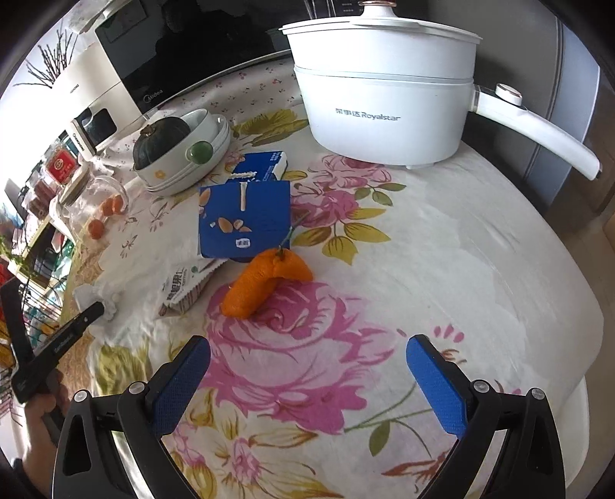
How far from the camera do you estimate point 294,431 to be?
0.14 m

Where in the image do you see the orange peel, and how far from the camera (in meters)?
[265,282], 0.176 meters

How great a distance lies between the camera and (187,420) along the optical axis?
157 mm

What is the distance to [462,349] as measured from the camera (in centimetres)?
14.3

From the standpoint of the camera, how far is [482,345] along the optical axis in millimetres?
139

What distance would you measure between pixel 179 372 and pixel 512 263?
263 millimetres

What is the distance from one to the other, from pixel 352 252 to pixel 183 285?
0.17 m

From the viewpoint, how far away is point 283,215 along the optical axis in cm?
20.4

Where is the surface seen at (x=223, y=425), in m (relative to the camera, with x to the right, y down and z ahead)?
(-0.070, 0.126, 0.152)

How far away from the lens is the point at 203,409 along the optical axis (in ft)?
0.53

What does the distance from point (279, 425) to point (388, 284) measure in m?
0.14

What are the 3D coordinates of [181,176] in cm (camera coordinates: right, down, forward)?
(-17.5, -12.8, 27.2)

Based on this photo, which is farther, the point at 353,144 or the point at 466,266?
the point at 353,144

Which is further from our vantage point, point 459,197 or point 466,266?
point 459,197

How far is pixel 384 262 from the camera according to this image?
7.58 inches

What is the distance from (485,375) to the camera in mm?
128

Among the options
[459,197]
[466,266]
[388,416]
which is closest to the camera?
[388,416]
